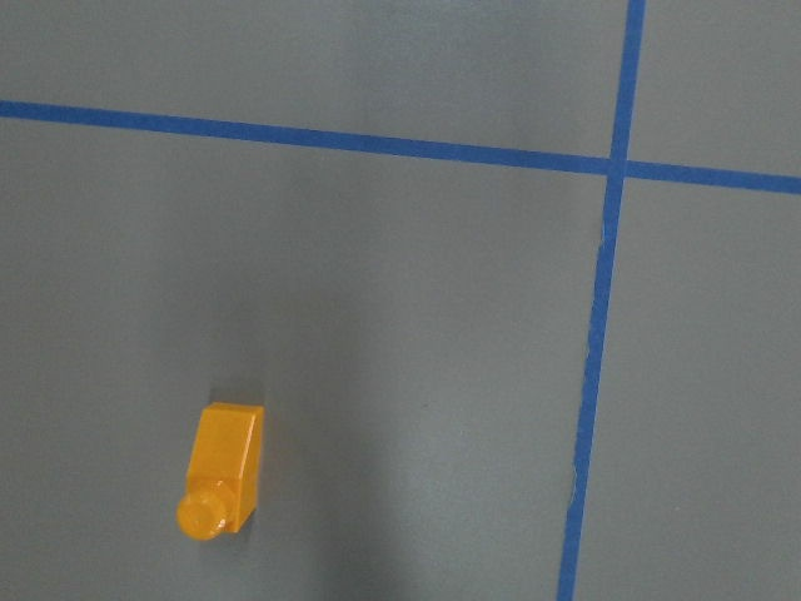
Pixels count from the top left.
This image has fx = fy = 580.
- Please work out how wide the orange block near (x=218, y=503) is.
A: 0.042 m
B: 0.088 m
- A
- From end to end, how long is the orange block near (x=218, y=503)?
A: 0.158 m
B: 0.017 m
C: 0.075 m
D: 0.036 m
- C
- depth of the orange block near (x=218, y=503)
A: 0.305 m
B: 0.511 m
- A
